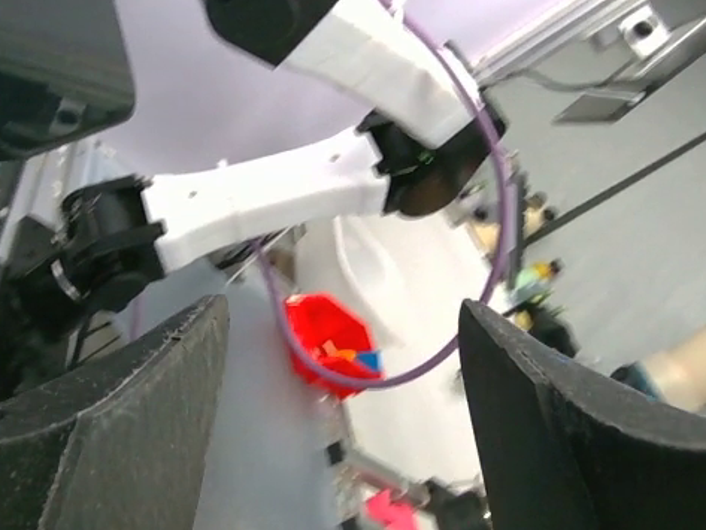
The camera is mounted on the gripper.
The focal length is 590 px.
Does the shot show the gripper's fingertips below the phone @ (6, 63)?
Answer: Yes.
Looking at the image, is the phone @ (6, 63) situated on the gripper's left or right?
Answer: From what I can see, left.
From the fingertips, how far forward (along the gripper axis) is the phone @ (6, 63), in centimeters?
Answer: 1.8 centimeters more.
